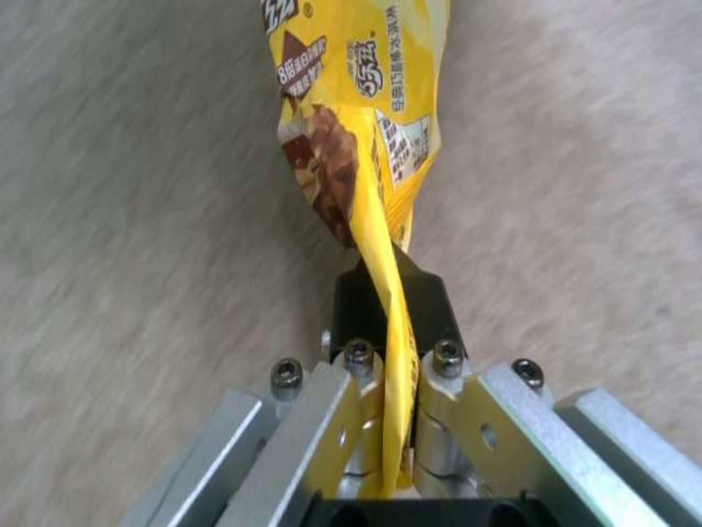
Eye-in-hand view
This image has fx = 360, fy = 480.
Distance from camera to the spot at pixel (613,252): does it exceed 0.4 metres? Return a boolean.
False
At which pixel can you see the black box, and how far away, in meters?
I can't tell, because I don't see any black box.
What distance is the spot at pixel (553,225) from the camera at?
About 0.183 metres.
